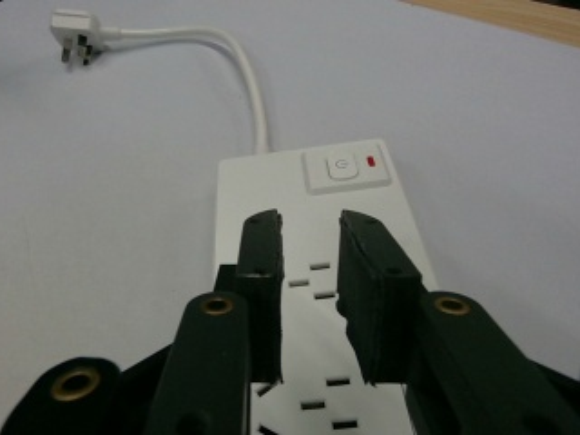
Q1. How far does pixel (365, 254) lie from the point of view of this shot? Use centimetres. Leave out the unit.
A1. 8.2

Q2. What depth would a depth sensor at the camera report for pixel (93, 69)? Use centimetres. Leave out the unit.
A2. 31.8

Q3. How much extra distance from the camera does pixel (129, 267) have compared with pixel (267, 415)? Use centimetres. Leave out the unit.
A3. 6.9

